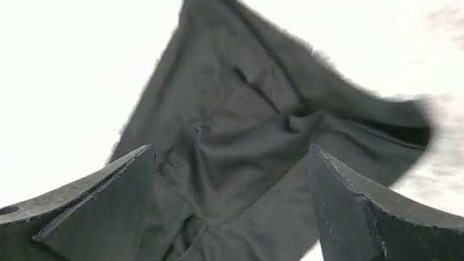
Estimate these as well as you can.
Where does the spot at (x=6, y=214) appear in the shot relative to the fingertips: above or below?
Below.
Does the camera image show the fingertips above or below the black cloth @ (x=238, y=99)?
Below.
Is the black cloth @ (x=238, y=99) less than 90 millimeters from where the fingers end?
No.
